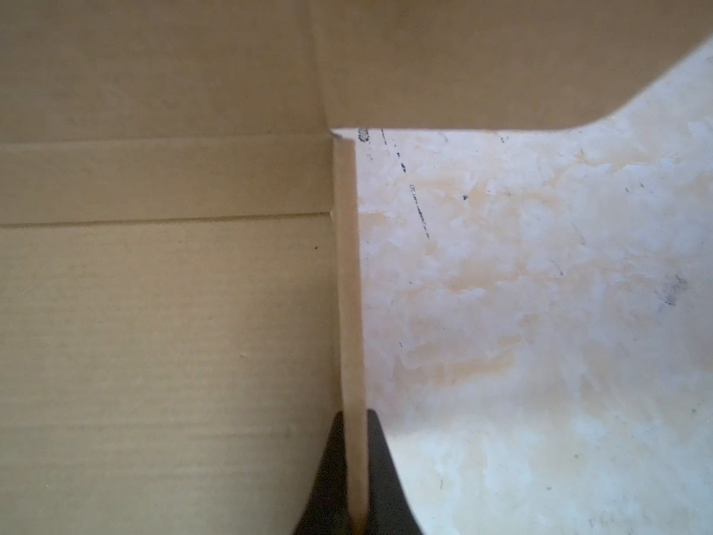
Query: what depth is the spot at pixel (198, 271) at
Round it. Write numbers in words.
Result: twelve centimetres
Query: The spot at pixel (21, 505) or the spot at pixel (493, 278), farther from camera?
Result: the spot at pixel (493, 278)
Query: Tell me how far into the scene the spot at pixel (20, 420) sits, measured from the camera. Round it. Write numbers in words.
Result: eleven centimetres
Query: Give me the depth of the spot at pixel (24, 244). Round it. Write numbers in words.
Result: twelve centimetres
